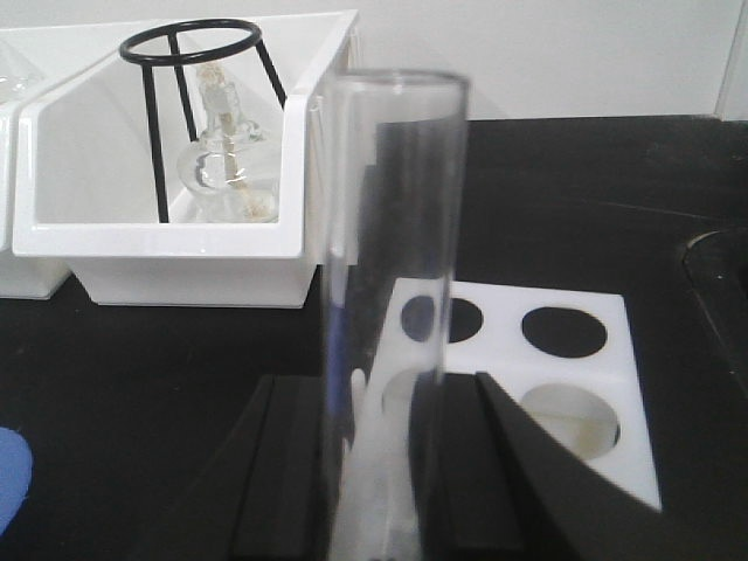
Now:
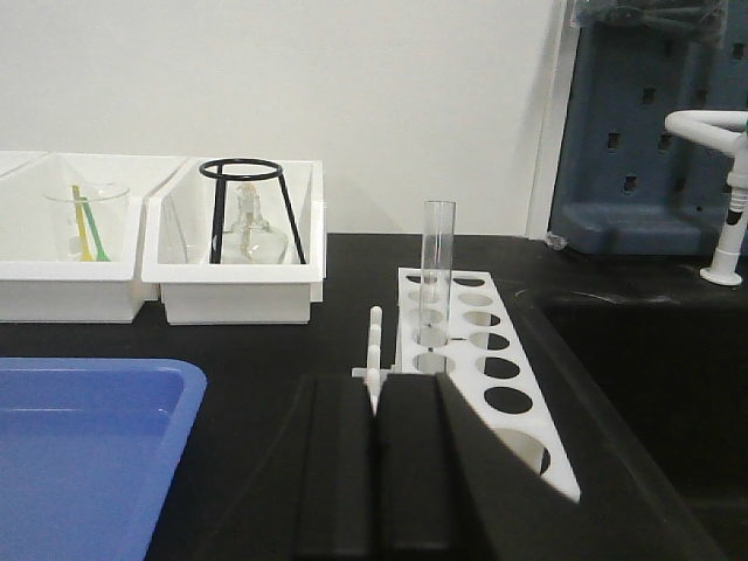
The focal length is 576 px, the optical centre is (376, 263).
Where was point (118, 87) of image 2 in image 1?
out of view
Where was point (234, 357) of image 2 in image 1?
[162, 382]
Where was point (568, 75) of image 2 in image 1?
out of view
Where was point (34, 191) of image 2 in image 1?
out of view
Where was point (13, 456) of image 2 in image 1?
out of view
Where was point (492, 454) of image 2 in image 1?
on the gripper
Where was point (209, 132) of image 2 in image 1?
out of view
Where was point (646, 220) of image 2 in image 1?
out of view
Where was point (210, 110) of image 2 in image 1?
out of view
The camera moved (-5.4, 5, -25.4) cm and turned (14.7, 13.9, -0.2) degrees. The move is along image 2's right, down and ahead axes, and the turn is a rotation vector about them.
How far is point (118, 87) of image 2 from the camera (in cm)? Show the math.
Same point in image 1: out of view, so can't triangulate
Depth ≈ 71.3 cm
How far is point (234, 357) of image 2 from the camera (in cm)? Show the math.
Same point in image 1: (162, 382)
Lens distortion: small
With the camera's turn undone = (162, 382) rotated by (-14.7, -13.9, 0.2) degrees = (-52, 579)
Shift in x = -52 - 234 = -286 px
Pixels from centre = -52 - 376 = -428 px
Depth = (focal length · move right - pixels from centre · move ahead) / shift = (576 · (-5.4) - (-428) · (-25.4)) / (-286) = (-3110.4 - 10871.2) / (-286) = -13981.6 / (-286) = 48.9 cm
